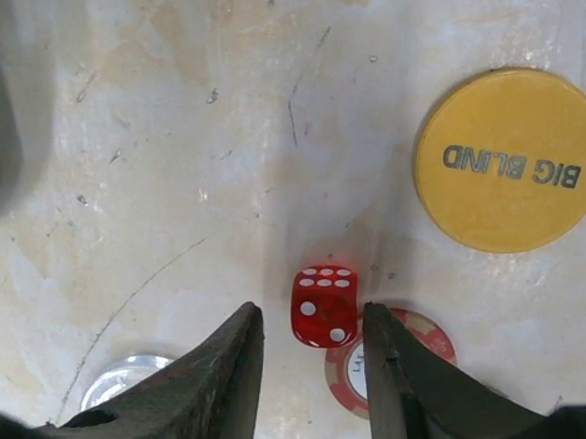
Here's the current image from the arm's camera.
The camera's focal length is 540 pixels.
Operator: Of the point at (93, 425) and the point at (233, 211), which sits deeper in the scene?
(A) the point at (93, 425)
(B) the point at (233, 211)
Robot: B
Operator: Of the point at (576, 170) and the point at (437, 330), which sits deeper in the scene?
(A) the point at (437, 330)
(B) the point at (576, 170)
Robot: A
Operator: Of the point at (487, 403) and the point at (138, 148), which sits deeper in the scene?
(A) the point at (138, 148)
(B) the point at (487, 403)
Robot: A
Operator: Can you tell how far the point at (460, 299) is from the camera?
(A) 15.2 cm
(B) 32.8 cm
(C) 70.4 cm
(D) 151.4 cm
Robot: A
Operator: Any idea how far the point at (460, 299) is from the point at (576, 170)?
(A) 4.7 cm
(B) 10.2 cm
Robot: A
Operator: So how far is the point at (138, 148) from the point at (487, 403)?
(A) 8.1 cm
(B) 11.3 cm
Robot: B
